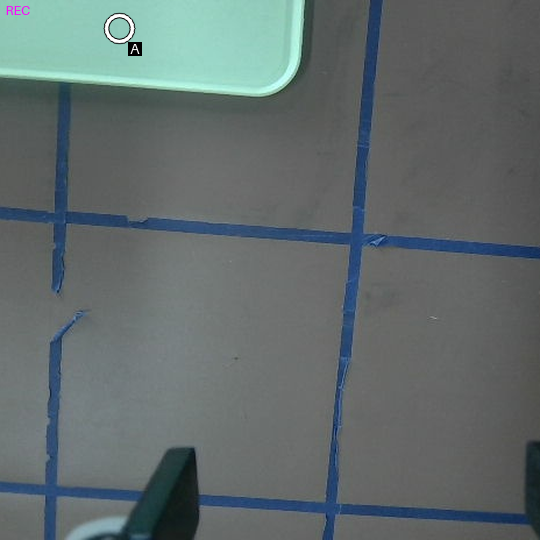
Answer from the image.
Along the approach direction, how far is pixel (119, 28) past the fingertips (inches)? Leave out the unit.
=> 11.1
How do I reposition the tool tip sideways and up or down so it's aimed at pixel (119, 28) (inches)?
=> left: 6.7 / up: 8.4
